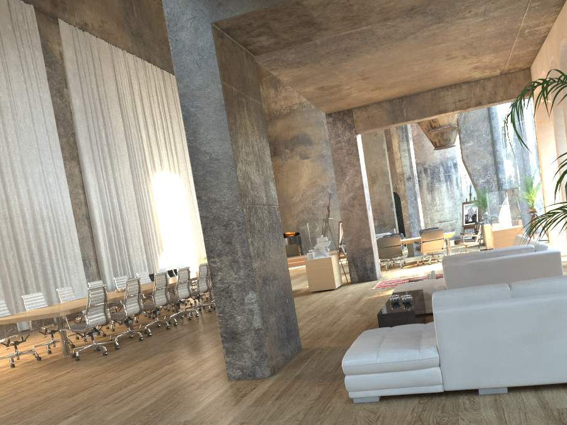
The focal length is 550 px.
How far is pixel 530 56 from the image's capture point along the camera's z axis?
1063cm

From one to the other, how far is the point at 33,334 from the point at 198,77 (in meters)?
9.81

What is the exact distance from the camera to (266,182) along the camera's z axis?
5.95 metres

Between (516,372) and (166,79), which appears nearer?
(516,372)

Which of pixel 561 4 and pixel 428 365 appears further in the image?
pixel 561 4

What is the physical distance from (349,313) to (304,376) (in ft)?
11.3

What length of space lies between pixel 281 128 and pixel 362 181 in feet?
49.8

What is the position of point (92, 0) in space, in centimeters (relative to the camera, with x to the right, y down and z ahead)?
(-631, -692, 1951)

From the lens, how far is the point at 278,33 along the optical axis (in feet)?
18.8

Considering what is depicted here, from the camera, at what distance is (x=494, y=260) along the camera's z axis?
669 cm

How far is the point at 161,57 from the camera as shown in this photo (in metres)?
23.6

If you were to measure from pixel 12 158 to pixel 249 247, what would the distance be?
11.2 meters

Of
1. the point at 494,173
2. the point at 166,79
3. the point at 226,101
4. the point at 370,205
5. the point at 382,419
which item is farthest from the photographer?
the point at 166,79

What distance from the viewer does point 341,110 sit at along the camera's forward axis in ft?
41.5

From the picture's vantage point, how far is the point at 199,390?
16.4 feet

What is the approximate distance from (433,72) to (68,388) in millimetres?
8269

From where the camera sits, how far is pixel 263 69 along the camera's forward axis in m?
27.7

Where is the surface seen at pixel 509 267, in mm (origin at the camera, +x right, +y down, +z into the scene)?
(2732, 664, 6636)

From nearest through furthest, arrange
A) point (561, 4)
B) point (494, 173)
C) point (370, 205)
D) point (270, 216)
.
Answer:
1. point (270, 216)
2. point (561, 4)
3. point (370, 205)
4. point (494, 173)

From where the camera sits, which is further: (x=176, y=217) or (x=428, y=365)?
(x=176, y=217)

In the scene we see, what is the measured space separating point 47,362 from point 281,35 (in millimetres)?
5839

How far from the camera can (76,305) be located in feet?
27.7

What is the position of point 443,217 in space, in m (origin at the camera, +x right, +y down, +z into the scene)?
(7.17, 0.22, 24.94)
